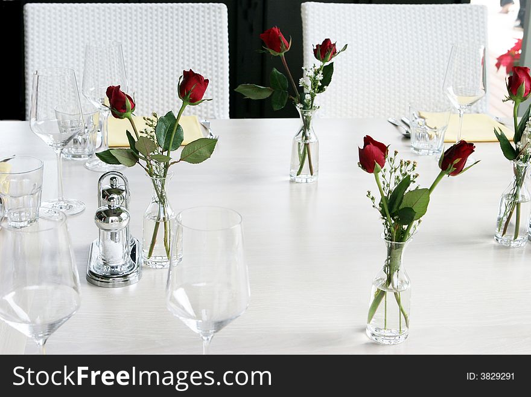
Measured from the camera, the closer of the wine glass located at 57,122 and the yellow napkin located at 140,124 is the wine glass.
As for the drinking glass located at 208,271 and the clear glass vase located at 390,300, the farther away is the clear glass vase.
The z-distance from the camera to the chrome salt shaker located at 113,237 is 1.3 m.
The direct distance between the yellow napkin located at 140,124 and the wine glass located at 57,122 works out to 0.4 m.
